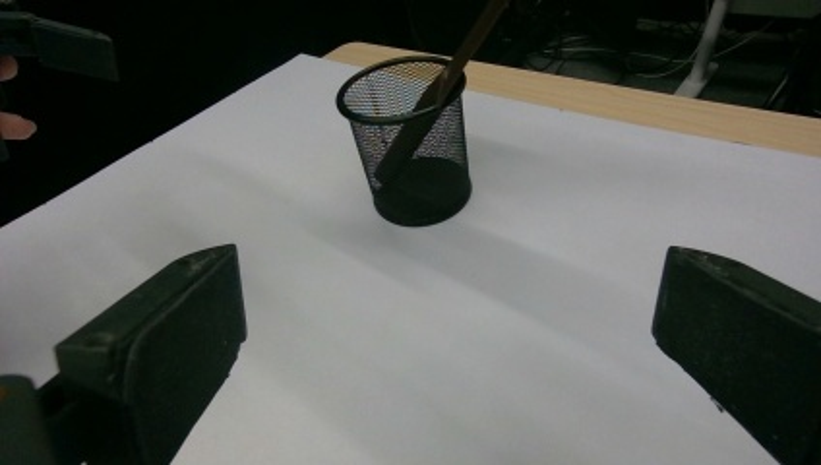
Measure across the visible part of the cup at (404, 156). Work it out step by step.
True span: about 12.5 cm
Edge pixels: (399, 59), (408, 223)
Span in the image = sqrt((408 - 399)^2 + (223 - 59)^2) = 164 px
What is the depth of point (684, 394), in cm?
21.3
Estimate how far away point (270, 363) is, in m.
0.268
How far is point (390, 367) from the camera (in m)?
0.252
